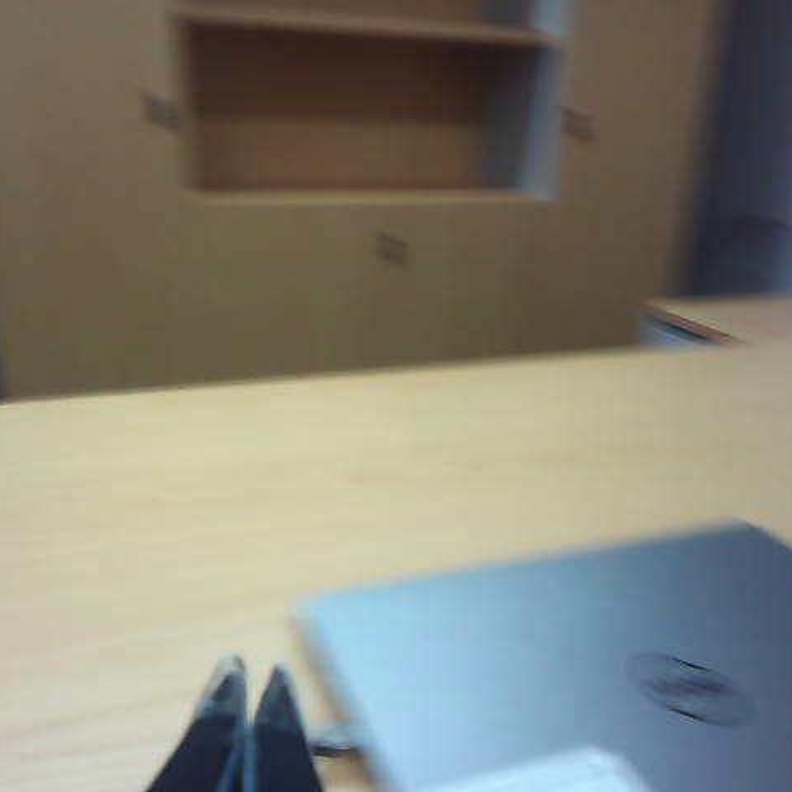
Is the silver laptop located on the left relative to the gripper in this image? no
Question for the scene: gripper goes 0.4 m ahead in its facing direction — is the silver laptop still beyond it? no
